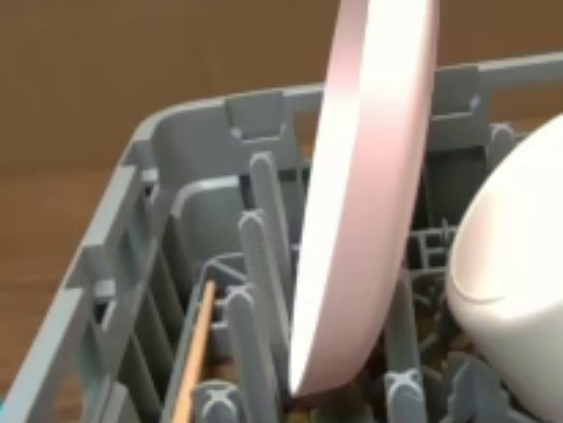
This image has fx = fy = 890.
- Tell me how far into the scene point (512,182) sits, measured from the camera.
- 32.0 cm
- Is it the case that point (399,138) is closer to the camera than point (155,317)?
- Yes
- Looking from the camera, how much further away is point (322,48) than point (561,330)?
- 33.1 cm
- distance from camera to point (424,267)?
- 42.8 cm
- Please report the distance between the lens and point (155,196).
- 41.6 cm
